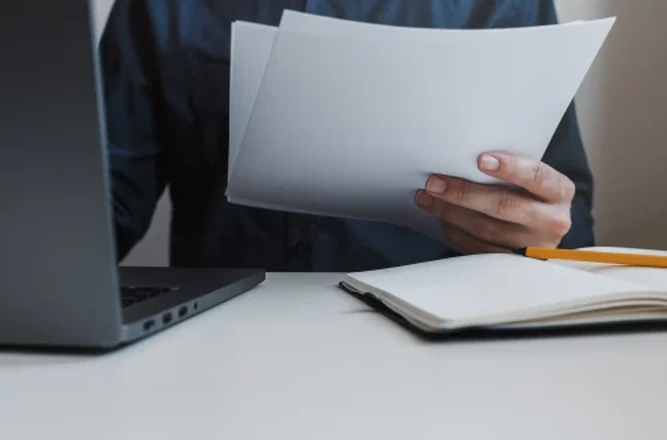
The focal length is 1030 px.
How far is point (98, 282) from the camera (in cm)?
53.5
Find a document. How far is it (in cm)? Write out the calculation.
Position in the image: (390, 110)
Opposite edges: (230, 136), (584, 75)
Apparent span = √((584 − 230)² + (136 − 75)²) = 359 px
True span ≈ 26.0 cm
Depth = focal length × true span / apparent span = 1030 × 26.0 / 359 = 74.6 cm
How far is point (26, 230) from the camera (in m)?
0.54
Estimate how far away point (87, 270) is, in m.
0.53
